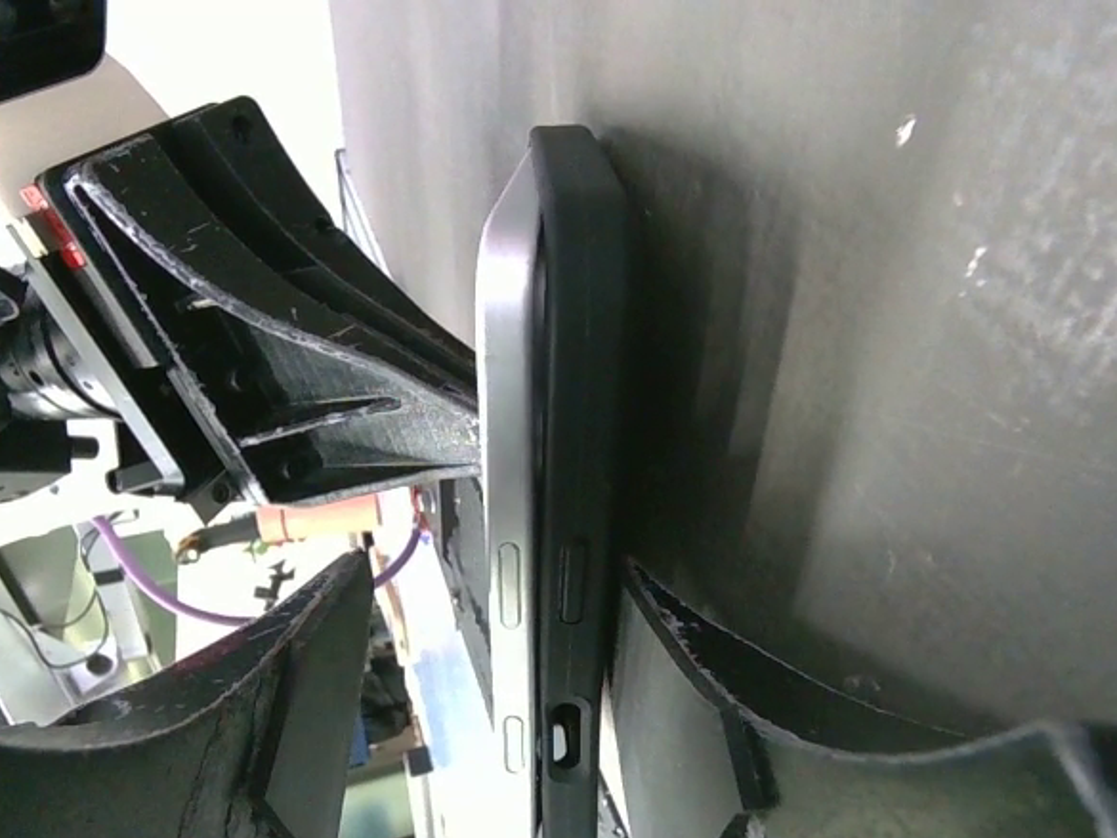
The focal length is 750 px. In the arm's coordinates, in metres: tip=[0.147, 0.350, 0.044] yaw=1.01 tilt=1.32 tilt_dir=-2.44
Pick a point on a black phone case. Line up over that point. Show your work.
Black phone case: pixel (585, 210)
Where the gripper would land: (645, 538)
Error right in the image ~ 0.018 m (as if seen from straight overhead; perspective puts the point's pixel left of the landing spot)
Error up in the image ~ 0.073 m
Image right, in the arm's axes = (cos(yaw), sin(yaw)) = (cos(1.01), sin(1.01)) = (0.532, 0.847)
Image up, in the arm's axes = (-sin(yaw), cos(yaw)) = (-0.847, 0.532)
Move = error right * image right + error up * image up = 0.018 * (0.532, 0.847) + 0.073 * (-0.847, 0.532) = (-0.052, 0.054) m
New position = tip + move = (0.147, 0.350) + (-0.052, 0.054) = (0.095, 0.404) m
Distance to move = sqrt((-0.052)**2 + 0.054**2) = 0.075 m
Lined up to begin with (within 0.02 m)? 0.075 >= 0.02, so no
